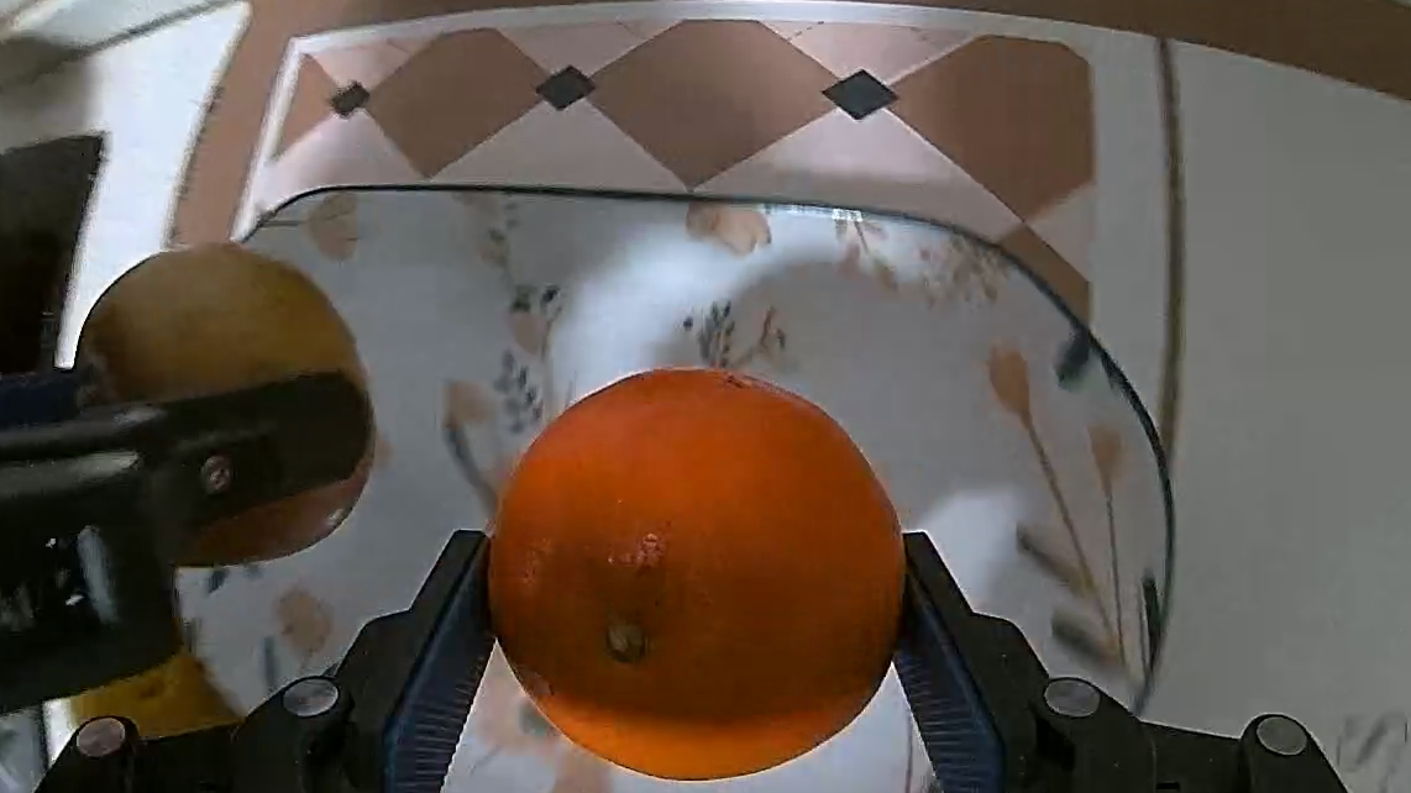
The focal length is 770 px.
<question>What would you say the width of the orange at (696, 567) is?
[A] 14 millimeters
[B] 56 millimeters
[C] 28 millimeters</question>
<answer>[B]</answer>
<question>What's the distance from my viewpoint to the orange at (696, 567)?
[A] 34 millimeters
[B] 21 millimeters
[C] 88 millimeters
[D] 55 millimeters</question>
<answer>[C]</answer>
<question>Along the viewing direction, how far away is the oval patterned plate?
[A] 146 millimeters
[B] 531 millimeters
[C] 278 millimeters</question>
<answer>[A]</answer>
